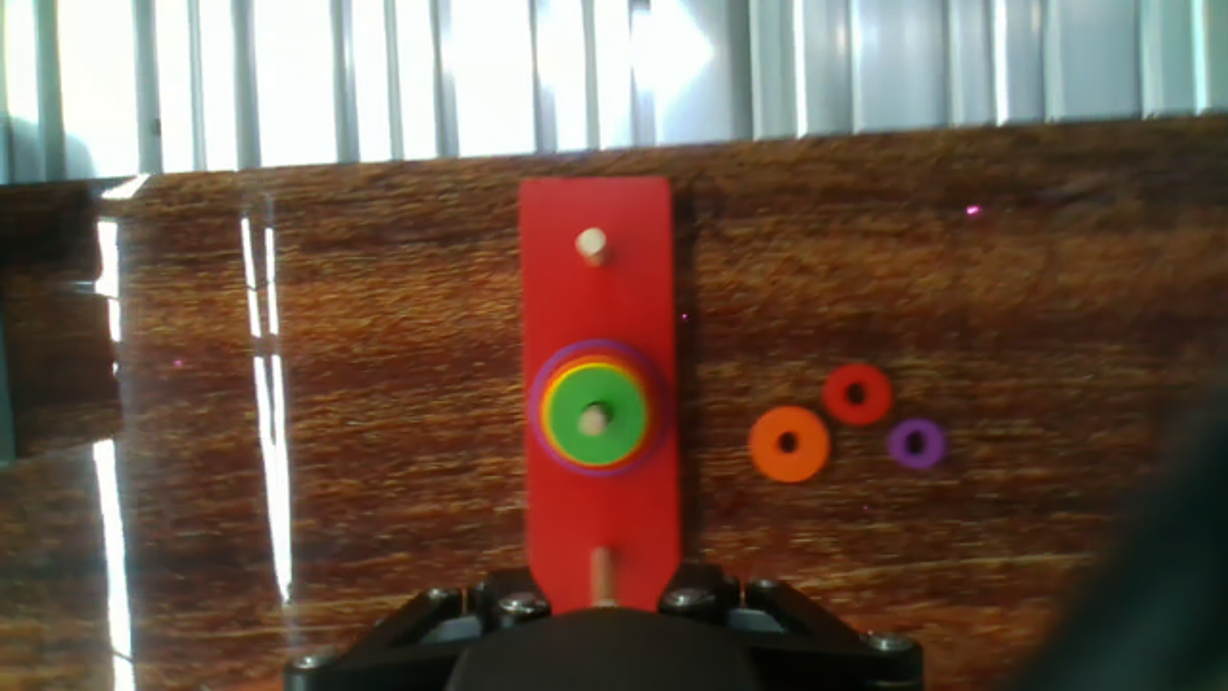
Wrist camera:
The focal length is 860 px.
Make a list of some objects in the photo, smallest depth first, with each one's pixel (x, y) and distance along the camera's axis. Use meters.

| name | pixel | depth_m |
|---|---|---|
| green ring | [618, 394] | 0.305 |
| red ring | [877, 402] | 0.342 |
| red wooden peg board | [634, 513] | 0.342 |
| purple ring | [933, 452] | 0.344 |
| orange ring | [812, 440] | 0.344 |

